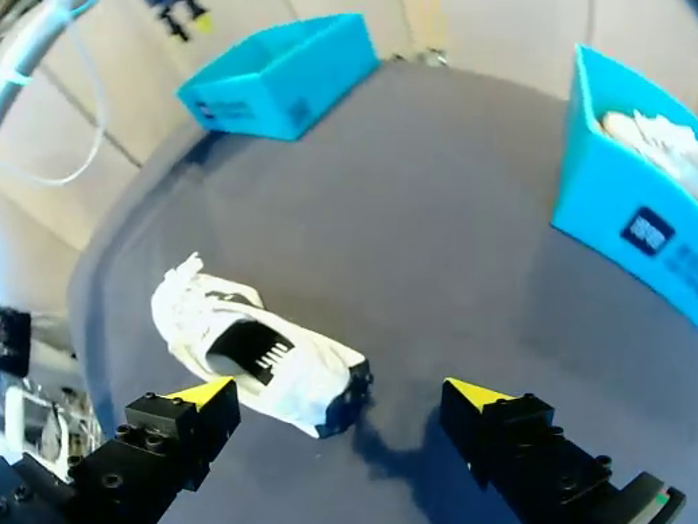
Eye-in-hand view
Taking depth into account, the spot at [551, 232] and the spot at [418, 237] are 16.2 cm apart.
Taking depth into account, the spot at [496, 375] and the spot at [369, 311] are 14.1 cm apart.
Taking depth into account, the spot at [558, 253] and the spot at [279, 162] are 41.9 cm apart.
With the spot at [418, 237] set to zero depth, the spot at [279, 162] sits at 13.0 cm.
The depth of the spot at [558, 253] is 25.1 cm.
Measured from the camera, the spot at [369, 311] is 28.3 cm away.
The spot at [581, 239] lies at roughly 24.3 cm from the camera.
